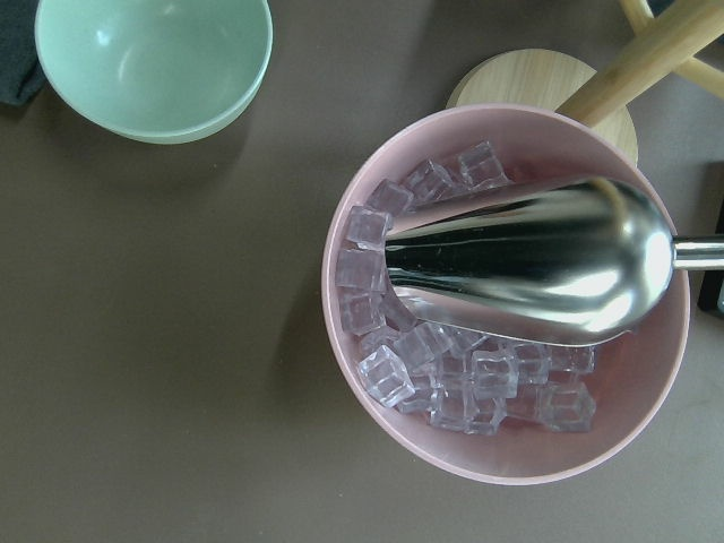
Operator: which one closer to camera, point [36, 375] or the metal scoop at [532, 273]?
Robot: metal scoop at [532, 273]
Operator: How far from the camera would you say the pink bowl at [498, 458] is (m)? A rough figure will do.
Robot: 0.28
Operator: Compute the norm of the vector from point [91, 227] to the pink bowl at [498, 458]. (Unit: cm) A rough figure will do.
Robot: 29
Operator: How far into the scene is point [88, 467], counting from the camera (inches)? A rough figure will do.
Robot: 13
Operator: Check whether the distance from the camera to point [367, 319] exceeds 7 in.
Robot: yes
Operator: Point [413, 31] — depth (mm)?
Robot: 392
